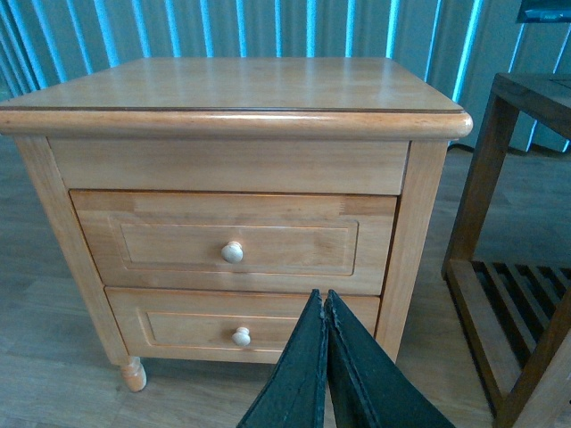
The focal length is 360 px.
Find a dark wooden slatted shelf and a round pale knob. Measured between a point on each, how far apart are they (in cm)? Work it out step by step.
Dark wooden slatted shelf: at (513, 268), depth: about 79.9 cm
Round pale knob: at (233, 252), depth: about 41.0 cm
Offset across the image: about 58.2 cm
Depth offset = 79.9 - 41.0 = 38.9 cm
Straight-line distance = sqrt(offset across the image^2 + depth offset^2) = sqrt(58.2^2 + 38.9^2) = 70.0 cm
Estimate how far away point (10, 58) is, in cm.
156.8
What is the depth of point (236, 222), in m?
0.406
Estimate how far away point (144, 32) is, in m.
1.459
